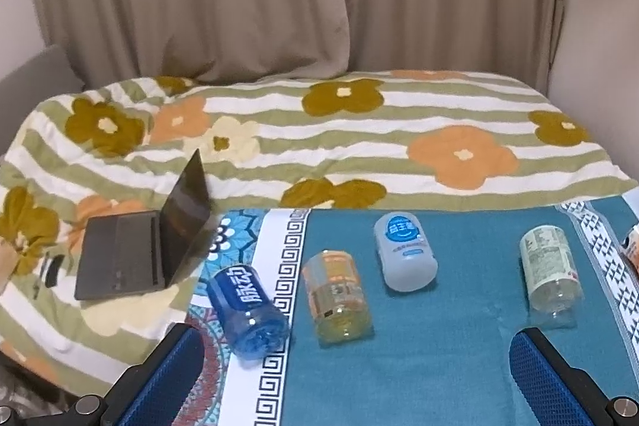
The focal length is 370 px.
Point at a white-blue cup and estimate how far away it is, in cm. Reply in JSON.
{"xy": [403, 253], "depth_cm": 37.9}
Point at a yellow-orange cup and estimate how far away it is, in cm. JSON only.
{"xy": [336, 304], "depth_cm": 33.7}
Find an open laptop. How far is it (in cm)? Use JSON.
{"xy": [148, 246], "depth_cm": 74.0}
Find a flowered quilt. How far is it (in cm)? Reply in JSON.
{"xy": [331, 138], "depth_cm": 98.8}
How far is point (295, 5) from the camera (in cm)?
116.0
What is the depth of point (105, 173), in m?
0.874
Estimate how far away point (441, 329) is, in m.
0.376
